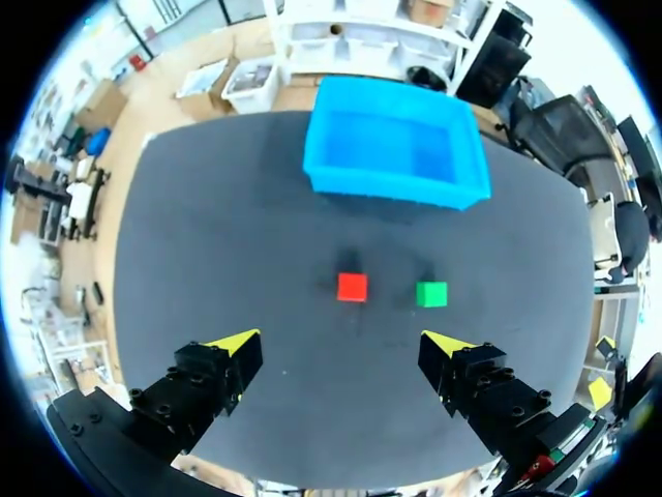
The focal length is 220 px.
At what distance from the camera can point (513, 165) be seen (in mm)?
306

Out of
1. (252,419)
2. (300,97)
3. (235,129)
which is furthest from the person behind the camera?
(300,97)

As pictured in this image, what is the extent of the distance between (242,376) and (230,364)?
1.4 cm

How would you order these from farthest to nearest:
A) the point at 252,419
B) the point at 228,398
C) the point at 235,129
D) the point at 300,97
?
the point at 300,97
the point at 235,129
the point at 252,419
the point at 228,398

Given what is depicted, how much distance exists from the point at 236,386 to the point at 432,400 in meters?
0.303

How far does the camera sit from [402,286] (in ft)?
0.895

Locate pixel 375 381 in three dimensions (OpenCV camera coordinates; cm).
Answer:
(4.8, 17.3, 25.7)

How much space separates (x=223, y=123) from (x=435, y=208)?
14.98 inches

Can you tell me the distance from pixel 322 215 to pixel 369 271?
94mm

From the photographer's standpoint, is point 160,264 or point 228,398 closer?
point 228,398

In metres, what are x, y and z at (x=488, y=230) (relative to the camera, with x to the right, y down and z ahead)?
(0.233, -0.036, 0.286)

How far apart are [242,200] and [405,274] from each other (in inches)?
9.68

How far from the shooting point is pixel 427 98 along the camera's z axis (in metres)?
0.245

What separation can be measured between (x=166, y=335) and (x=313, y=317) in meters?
0.251

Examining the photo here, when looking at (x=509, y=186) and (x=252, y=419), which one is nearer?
(x=252, y=419)

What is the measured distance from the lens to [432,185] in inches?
8.65

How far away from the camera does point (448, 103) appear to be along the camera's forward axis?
0.790 feet

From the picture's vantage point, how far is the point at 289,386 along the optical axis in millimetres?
253

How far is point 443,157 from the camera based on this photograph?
0.972 feet

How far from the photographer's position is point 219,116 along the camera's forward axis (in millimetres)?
1087

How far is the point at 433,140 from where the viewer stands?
0.984 ft

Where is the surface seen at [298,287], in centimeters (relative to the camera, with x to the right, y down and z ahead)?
(-5.3, 4.3, 26.9)

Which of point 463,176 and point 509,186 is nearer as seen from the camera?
point 463,176
